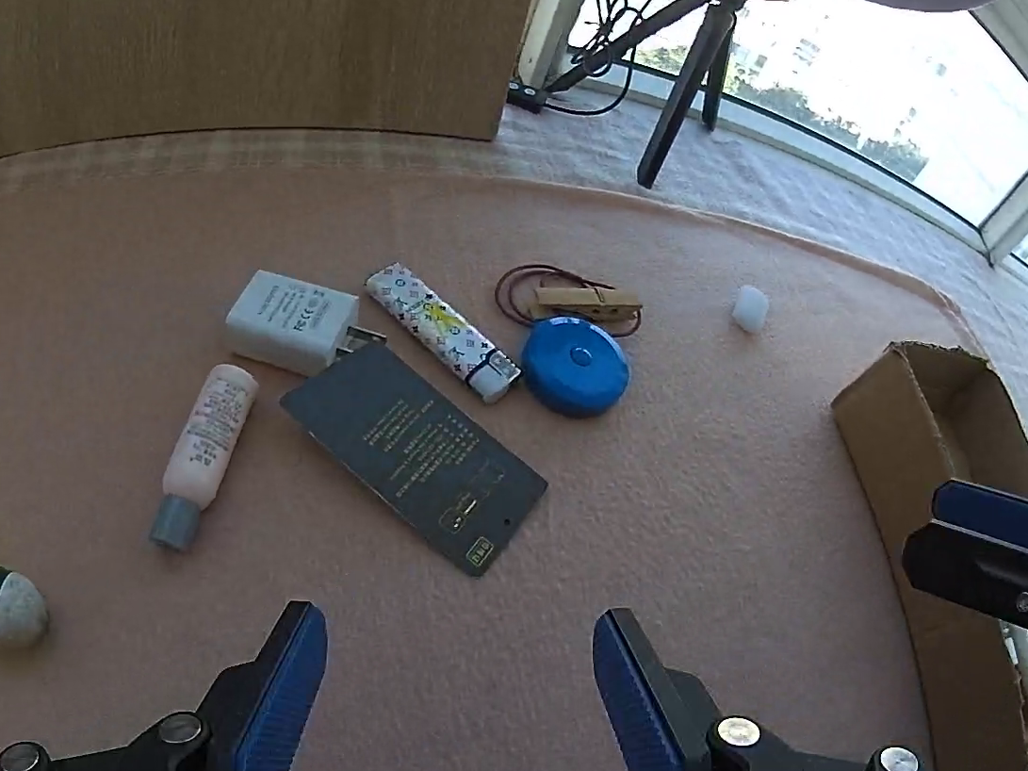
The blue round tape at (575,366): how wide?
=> ~48mm.
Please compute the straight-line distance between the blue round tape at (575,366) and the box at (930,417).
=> ~195mm.
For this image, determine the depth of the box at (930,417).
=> ~227mm.
